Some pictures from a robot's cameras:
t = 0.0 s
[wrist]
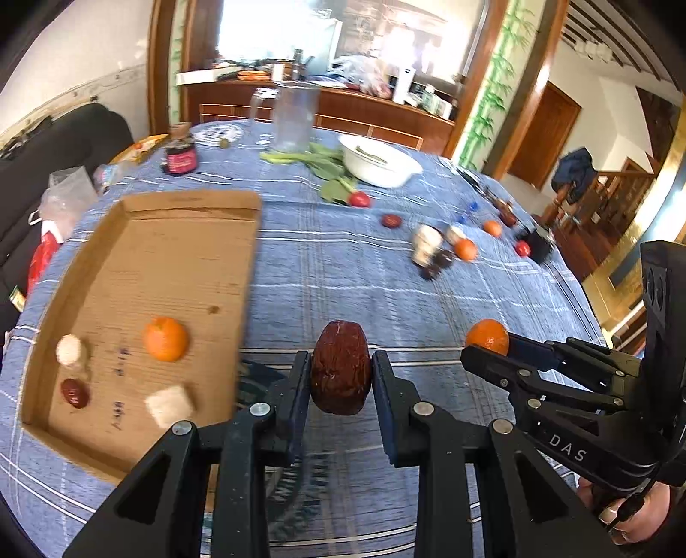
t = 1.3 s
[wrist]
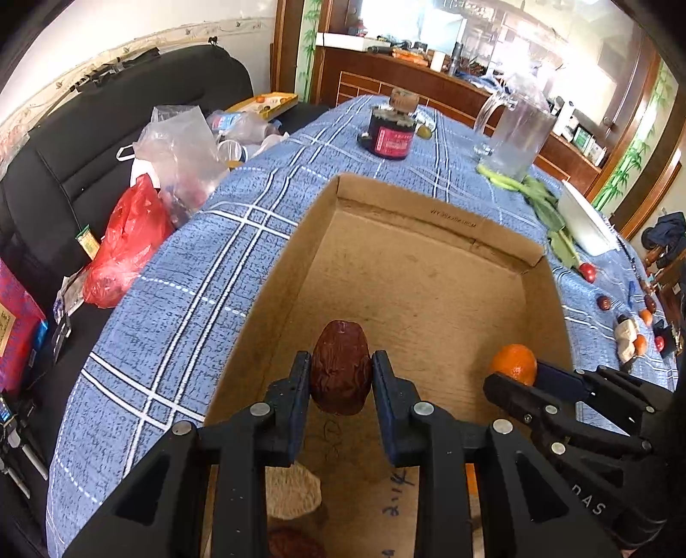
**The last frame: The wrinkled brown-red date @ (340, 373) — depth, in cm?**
Estimated at 10.1 cm.

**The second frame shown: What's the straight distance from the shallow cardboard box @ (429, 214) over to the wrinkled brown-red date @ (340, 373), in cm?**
They're about 15.6 cm apart.

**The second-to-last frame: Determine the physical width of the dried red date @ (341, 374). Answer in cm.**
2.6 cm

